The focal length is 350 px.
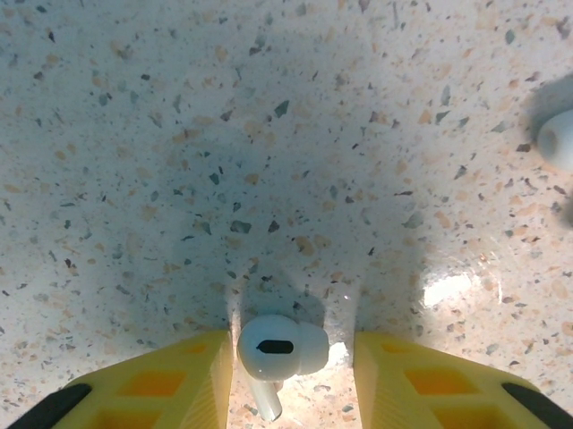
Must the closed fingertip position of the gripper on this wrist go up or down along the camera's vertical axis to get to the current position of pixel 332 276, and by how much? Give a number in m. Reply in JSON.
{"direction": "up", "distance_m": 0.020}

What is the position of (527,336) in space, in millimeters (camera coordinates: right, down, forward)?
(62, 31, 90)

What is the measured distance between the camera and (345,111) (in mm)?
73

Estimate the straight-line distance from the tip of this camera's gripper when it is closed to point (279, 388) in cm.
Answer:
1.4

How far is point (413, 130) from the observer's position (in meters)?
0.074

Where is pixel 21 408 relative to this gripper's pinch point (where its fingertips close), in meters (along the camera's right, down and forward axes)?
(-0.081, 0.022, 0.010)

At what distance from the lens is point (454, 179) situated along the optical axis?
7.7 cm

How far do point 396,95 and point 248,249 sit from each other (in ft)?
0.156

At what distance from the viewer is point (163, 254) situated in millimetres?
85

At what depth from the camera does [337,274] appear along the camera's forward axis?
0.281 ft

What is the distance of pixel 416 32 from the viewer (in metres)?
0.068

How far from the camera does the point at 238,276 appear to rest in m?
0.087

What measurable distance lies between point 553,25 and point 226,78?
0.213 feet

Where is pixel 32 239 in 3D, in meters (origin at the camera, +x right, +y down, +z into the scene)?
(-0.063, 0.005, 0.085)

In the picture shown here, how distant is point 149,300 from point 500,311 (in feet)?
0.294

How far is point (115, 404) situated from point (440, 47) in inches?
3.50

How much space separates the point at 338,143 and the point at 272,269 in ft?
0.111

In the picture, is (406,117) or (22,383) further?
(22,383)

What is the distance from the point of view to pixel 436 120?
0.241 feet

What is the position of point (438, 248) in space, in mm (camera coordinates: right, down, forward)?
(36, 7, 83)

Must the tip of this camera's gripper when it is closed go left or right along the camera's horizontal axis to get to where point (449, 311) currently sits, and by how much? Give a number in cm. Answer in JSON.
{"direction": "right", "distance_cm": 4.0}

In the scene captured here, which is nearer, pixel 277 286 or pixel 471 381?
pixel 471 381

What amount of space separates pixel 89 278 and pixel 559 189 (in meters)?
0.114

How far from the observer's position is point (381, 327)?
0.296 feet

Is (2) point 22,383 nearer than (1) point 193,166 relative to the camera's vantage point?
No
